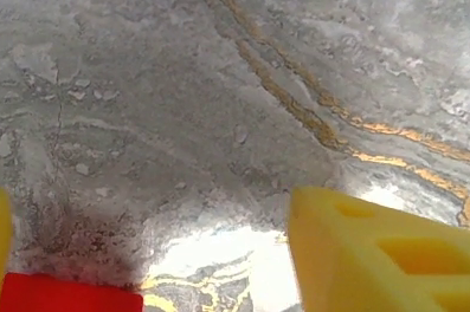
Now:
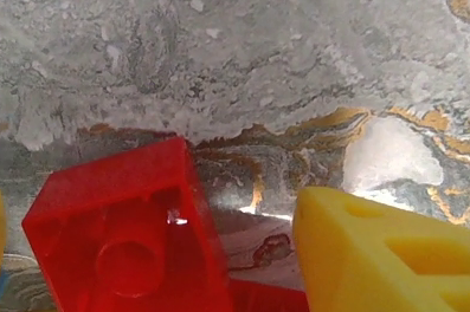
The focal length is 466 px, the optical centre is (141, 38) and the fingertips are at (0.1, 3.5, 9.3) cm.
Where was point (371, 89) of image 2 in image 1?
[261, 222]
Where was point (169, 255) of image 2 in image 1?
out of view
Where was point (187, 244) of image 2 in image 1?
out of view
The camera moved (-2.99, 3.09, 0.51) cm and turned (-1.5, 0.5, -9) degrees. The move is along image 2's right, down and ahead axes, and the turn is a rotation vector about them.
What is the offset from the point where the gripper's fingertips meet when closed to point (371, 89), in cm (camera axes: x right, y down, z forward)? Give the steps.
In image 1: (261, 222)
Lens distortion: small
Without the rotation = (261, 222) rotated by (1.5, -0.5, 9) degrees = (227, 224)
Shift in x = 227 - 371 = -144 px
Pixels from centre = 227 - 141 = 86 px
Depth = (focal length * move right - pixels from centre * move ahead) / shift = (466 * (-2.99) - 86 * 0.51) / (-144) = (-1393.34 - 43.86) / (-144) = -1437.2 / (-144) = 10.0 cm
Right of the camera = (x - centre x) * depth / focal length = (371 - 141) * 10.0 / 466 = 4.9 cm
Down from the camera = (y - centre y) * depth / focal length = (89 - 38) * 10.0 / 466 = 1.1 cm
Offset = (right, down, depth) - fingertips = (4.9, 1.1, 10.0) - (0.1, 3.5, 9.3) = (4.8, -2.4, 0.7) cm
Between the fingers? no
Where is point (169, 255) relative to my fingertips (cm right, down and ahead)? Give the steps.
In image 1: out of view, so can't triangulate
Depth by eye ~ 9.1 cm
Right of the camera = (x - centre x) * depth / focal length = (169 - 141) * 9.1 / 466 = 0.5 cm
Down from the camera = (y - centre y) * depth / focal length = (255 - 38) * 9.1 / 466 = 4.2 cm
Offset = (right, down, depth) - fingertips = (0.5, 4.2, 9.1) - (0.1, 3.5, 9.3) = (0.4, 0.7, -0.2) cm
Between the fingers? yes
